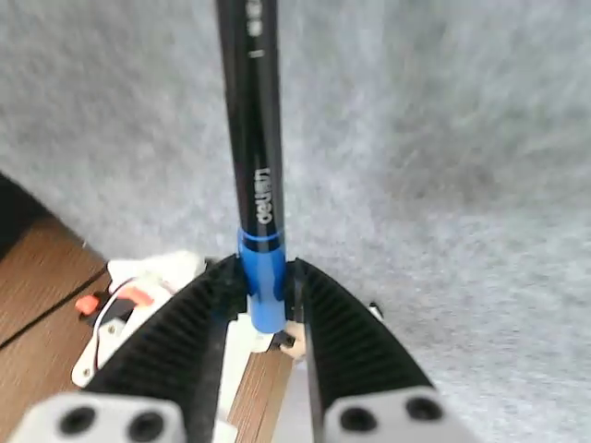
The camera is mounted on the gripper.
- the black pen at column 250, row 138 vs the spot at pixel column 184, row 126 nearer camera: black pen at column 250, row 138
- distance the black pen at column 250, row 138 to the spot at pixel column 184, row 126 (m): 0.061
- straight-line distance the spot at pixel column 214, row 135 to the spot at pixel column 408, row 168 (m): 0.066
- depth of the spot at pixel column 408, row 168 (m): 0.132
